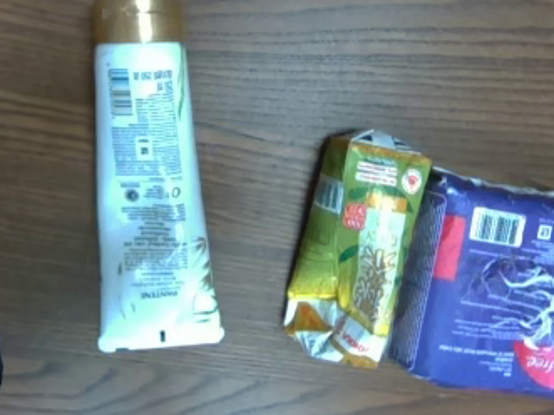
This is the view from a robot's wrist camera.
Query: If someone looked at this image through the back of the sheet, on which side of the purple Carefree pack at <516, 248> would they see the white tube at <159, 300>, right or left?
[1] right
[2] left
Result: 1
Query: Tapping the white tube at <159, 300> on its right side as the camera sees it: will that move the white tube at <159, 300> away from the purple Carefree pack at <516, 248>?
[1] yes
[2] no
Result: 1
